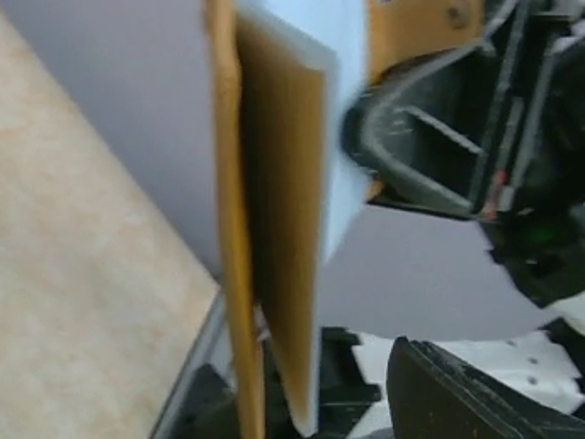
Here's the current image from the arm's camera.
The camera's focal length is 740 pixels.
> How far away does point <264, 39> sit from the point where this was shot? (Unit: centimeters)
about 14.7 centimetres
> Quick one: depth of point <119, 361>? (Unit: centimeters)
about 56.3 centimetres
> Depth of point <402, 295> from the viewer? (Unit: centimeters)
about 85.9 centimetres
> Need the closer of point <301, 131> and point <14, 213> to the camera.
point <301, 131>
> Tell me how far into the scene point <526, 5> sits, measured from the camera. (Unit: centimeters)
about 30.9 centimetres
> Measure how far point <119, 361> and point <398, 57> are from each other. (Unit: centimeters)
about 37.8 centimetres
